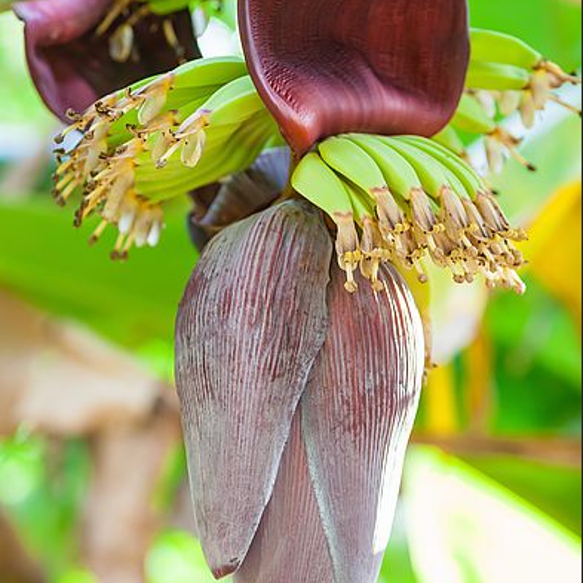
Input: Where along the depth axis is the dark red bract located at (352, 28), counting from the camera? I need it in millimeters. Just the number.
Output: 1042
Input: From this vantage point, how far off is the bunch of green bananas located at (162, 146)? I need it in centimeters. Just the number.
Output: 101.5
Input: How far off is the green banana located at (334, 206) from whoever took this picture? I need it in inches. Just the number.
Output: 38.5
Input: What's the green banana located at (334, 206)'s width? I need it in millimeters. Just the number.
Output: 17
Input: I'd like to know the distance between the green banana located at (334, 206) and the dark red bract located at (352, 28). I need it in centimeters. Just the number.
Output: 12.0
